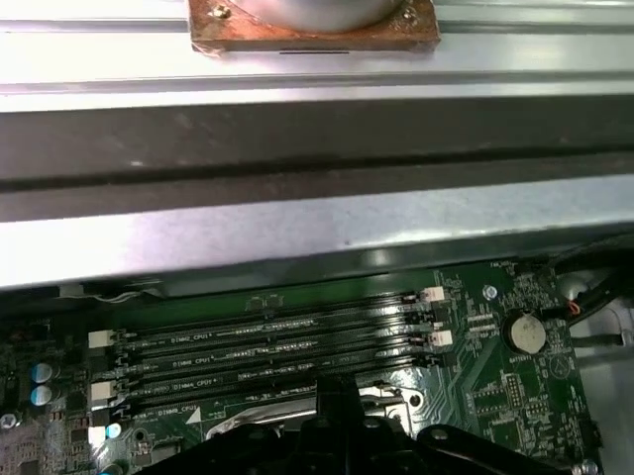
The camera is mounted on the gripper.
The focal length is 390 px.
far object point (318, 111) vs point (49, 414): Point (49, 414)
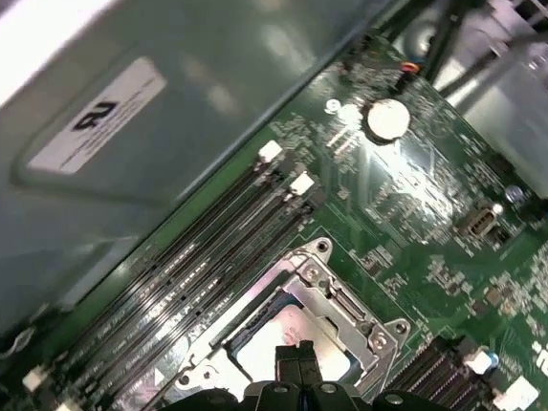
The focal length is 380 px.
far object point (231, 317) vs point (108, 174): Point (231, 317)
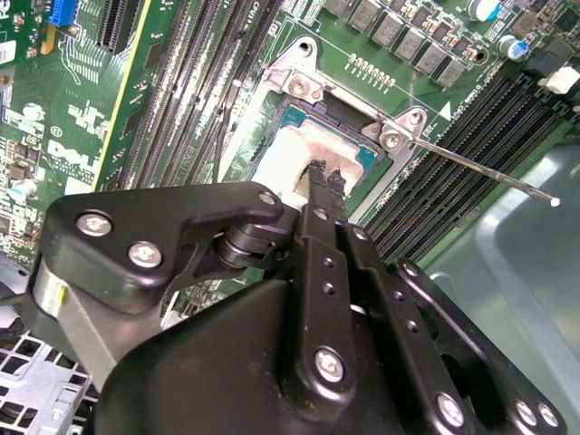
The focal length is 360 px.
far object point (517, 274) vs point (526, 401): Point (517, 274)
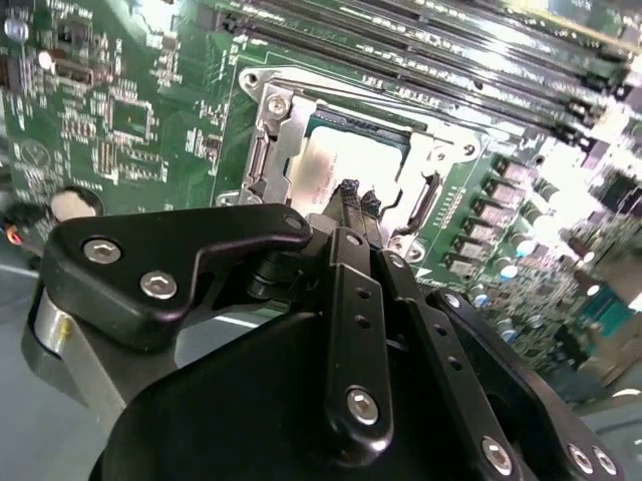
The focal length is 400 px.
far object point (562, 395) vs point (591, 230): Point (562, 395)
